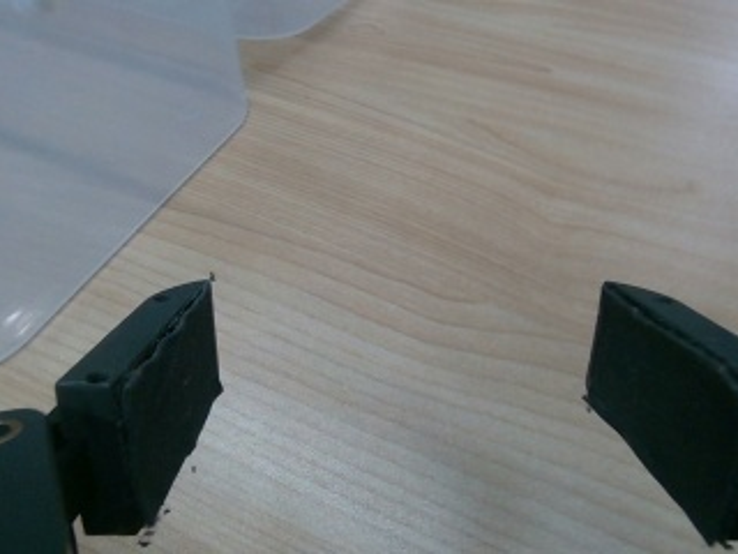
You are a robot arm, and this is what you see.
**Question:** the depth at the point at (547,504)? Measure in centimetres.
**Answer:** 13.5 centimetres.

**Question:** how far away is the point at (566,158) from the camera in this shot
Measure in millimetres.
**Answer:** 219 millimetres.

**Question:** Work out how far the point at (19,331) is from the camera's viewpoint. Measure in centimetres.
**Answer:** 16.4 centimetres.

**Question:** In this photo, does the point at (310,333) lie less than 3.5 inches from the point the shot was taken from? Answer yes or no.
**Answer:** No.

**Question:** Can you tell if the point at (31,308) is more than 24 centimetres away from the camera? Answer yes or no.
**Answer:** No.

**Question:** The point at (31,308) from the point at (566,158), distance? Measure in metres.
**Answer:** 0.217 metres.

